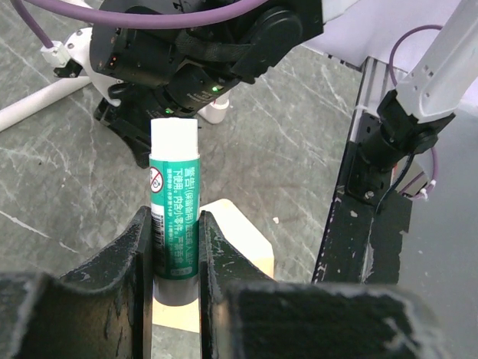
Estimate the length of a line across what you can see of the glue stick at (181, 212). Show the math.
Physical size ≈ 1.7 cm
Opposite edges: (152, 212), (198, 212)
Size in the image = 198 - 152 = 46 px
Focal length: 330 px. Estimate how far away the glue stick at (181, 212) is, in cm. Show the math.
Depth = focal length × physical size / size in the image = 330 × 1.7 / 46 = 12.2 cm
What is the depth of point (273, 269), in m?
0.447
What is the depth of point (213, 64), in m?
0.261
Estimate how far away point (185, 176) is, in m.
0.122
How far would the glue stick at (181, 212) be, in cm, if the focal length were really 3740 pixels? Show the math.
Depth = focal length × physical size / size in the image = 3740 × 1.7 / 46 = 138.2 cm
